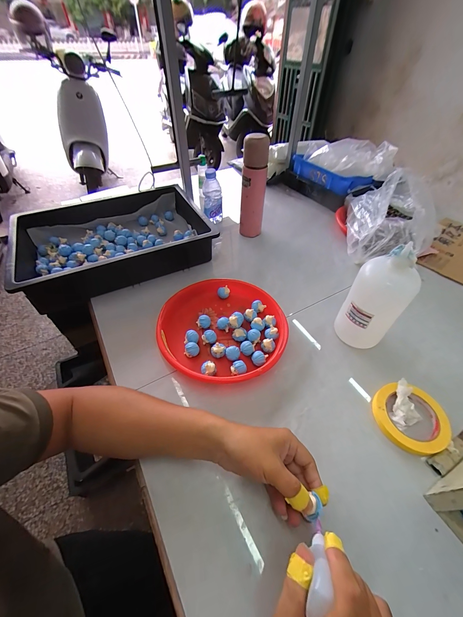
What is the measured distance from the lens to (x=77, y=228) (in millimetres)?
696

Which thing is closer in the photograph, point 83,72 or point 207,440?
point 207,440

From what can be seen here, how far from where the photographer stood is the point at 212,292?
22.91 inches

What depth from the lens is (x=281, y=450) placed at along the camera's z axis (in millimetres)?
322

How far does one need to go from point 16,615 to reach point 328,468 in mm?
394

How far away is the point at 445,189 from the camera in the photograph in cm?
164.9

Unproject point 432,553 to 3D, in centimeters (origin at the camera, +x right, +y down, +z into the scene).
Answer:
(24.7, 30.1, 30.9)

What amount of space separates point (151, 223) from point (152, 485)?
26.47 inches

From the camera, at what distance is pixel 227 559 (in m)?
0.310

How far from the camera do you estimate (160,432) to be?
0.345 metres

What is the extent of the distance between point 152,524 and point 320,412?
0.959 ft

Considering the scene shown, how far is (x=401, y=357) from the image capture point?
483 millimetres

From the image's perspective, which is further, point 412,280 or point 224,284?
point 224,284

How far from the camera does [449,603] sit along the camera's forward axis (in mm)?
282

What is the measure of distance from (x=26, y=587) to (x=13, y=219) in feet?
2.346

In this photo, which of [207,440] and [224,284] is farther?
[224,284]

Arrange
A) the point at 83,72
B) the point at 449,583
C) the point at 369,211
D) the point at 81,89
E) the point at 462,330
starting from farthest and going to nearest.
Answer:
the point at 81,89 > the point at 83,72 > the point at 369,211 > the point at 462,330 > the point at 449,583

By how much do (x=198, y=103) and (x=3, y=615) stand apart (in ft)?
9.756

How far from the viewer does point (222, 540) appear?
32.2 cm

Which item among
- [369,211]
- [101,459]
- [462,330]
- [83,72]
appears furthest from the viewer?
[83,72]

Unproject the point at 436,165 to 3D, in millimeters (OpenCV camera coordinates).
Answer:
(1339, -938, 1646)

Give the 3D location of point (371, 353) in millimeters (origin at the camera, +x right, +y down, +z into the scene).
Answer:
(276, 88, 496)

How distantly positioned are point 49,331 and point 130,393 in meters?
1.291
